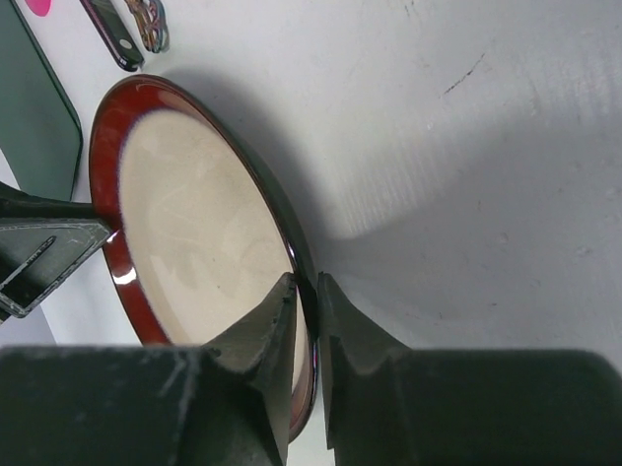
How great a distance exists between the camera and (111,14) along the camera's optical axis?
207 millimetres

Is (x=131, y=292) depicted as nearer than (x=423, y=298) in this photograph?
No

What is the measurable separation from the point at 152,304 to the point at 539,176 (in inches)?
10.03

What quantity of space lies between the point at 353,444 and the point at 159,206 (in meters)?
0.200

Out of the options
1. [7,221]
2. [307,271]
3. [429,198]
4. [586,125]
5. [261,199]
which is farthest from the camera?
[7,221]

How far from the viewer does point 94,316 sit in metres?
0.455

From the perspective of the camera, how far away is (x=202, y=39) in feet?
0.556

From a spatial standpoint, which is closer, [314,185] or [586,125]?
[586,125]

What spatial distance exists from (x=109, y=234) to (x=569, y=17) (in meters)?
0.267

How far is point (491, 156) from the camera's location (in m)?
0.103

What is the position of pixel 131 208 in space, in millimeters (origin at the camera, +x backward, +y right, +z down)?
(-251, -118, -16)

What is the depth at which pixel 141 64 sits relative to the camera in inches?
8.21

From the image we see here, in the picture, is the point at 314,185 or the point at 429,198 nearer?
the point at 429,198

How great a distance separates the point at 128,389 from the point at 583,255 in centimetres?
10.5

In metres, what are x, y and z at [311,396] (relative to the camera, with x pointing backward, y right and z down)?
(-0.154, 0.000, 0.066)

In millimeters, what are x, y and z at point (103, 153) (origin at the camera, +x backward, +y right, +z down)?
(-235, -127, -49)

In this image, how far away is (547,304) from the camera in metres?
0.104

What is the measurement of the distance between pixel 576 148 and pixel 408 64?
1.95 inches

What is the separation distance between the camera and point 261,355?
0.071 m

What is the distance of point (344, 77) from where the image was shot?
0.415 feet

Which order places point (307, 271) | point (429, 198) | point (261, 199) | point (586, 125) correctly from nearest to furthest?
1. point (586, 125)
2. point (429, 198)
3. point (307, 271)
4. point (261, 199)

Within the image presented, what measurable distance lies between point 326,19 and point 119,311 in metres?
0.351

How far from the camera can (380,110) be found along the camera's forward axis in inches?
4.76
